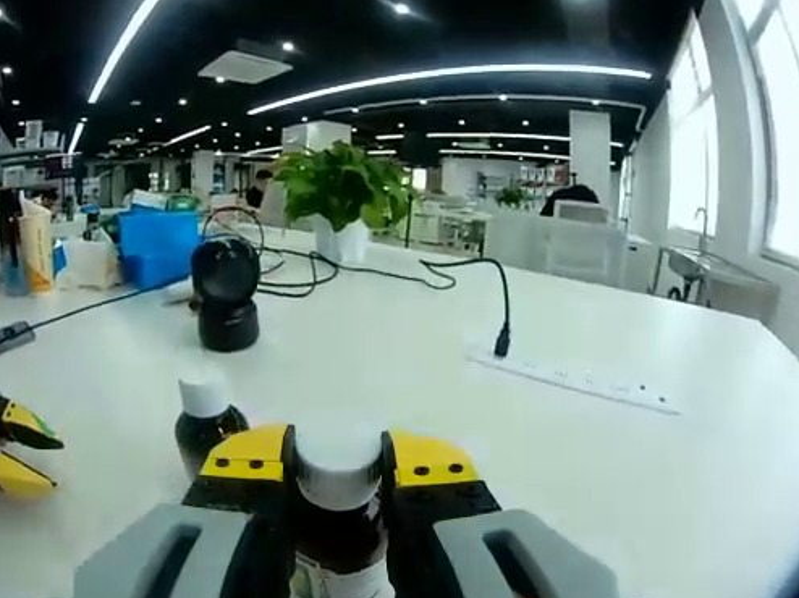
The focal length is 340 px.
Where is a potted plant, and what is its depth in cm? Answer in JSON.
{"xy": [355, 191], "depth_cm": 78.3}
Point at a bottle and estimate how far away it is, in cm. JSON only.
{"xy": [207, 421], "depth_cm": 16.7}
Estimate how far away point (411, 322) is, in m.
0.52
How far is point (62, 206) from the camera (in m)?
3.37
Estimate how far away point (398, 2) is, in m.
2.48
